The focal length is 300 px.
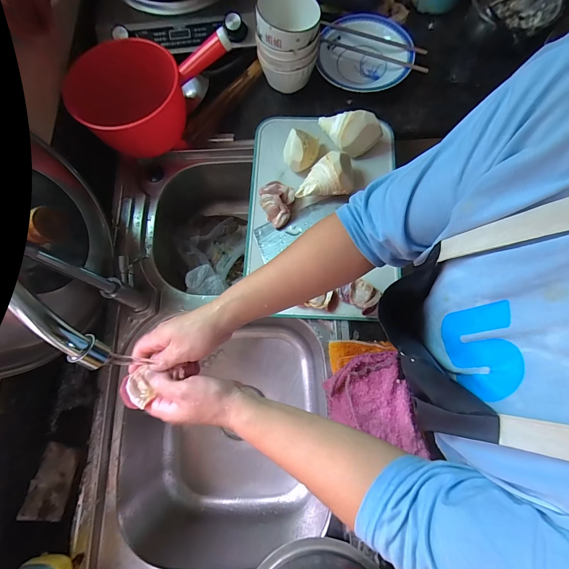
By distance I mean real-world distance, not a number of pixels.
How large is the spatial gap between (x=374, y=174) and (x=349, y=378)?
39.4 cm

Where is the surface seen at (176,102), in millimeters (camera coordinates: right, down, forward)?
(-203, -341, 554)

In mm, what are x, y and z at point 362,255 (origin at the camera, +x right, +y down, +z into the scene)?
(90, -34, 341)

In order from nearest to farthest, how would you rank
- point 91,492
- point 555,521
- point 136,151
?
point 555,521 < point 91,492 < point 136,151

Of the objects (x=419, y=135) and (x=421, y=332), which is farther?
(x=419, y=135)

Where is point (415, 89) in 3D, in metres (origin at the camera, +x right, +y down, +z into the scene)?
(0.269, -0.402, 0.607)

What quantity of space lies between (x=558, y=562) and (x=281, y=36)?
26.99 inches

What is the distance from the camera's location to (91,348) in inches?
9.29

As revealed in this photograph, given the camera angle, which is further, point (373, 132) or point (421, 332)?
point (373, 132)

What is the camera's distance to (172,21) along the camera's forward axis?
615 mm

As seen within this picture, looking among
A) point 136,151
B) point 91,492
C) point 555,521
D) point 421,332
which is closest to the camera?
point 555,521

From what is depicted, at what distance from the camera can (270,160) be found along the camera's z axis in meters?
0.58

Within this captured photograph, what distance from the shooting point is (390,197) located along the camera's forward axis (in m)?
0.30

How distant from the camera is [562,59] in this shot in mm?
171

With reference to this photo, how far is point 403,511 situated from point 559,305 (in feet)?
0.67

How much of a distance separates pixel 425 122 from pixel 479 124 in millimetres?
458

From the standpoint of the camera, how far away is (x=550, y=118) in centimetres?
17.4

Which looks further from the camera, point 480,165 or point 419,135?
point 419,135

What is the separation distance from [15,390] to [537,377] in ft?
2.00

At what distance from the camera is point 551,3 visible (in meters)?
0.61

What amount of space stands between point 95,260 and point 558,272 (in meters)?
0.56

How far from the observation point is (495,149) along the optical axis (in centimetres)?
20.2

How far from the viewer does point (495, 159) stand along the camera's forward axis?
20.1 cm
